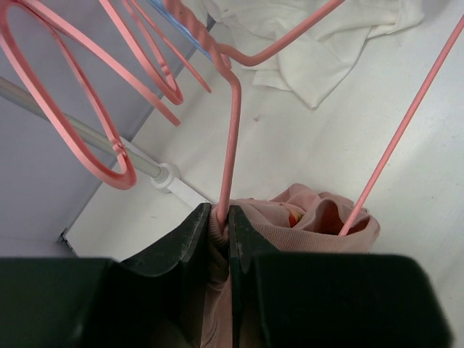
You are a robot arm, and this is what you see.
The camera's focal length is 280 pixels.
Projected onto the approach axis, the distance from the fingertips to the rod @ column 11, row 92 comes to 19.4 centimeters.
The lateral offset of the rod @ column 11, row 92 from the gripper fingertips is 24.3 centimeters to the left.
